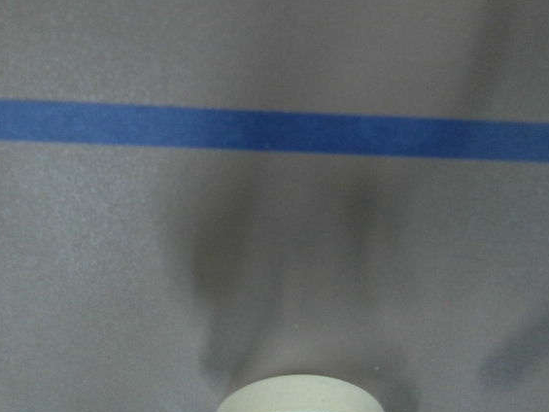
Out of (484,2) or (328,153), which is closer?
(484,2)

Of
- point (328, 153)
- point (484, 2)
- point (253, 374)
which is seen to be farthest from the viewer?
point (253, 374)

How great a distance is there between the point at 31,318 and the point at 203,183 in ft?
0.26

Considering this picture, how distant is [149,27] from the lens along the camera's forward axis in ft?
0.33

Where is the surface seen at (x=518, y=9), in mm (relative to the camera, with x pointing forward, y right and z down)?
(95, 52, -42)

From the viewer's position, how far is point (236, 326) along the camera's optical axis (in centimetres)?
15.1

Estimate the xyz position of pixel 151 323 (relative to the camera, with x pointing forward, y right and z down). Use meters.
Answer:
(0.150, -0.041, 0.039)

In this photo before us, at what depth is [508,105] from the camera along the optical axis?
0.351ft

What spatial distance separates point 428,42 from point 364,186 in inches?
1.52

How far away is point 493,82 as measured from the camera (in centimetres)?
10.4

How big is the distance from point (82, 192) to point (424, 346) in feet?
0.39

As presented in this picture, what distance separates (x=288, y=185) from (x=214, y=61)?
0.04 m

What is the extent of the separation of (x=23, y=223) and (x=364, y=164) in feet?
0.32

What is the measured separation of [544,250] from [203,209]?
0.328 feet

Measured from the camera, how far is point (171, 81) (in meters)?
0.11

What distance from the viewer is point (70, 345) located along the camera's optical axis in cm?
15.7

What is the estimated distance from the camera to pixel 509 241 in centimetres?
12.9

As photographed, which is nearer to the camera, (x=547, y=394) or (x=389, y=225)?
(x=389, y=225)

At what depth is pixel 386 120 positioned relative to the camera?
4.32 inches

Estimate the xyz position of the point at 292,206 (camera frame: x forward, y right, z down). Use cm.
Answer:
(12.4, 0.5, 0.0)

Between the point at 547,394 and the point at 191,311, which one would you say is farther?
the point at 547,394

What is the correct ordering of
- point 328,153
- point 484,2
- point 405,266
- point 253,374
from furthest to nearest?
1. point 253,374
2. point 405,266
3. point 328,153
4. point 484,2

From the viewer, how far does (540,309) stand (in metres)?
0.14
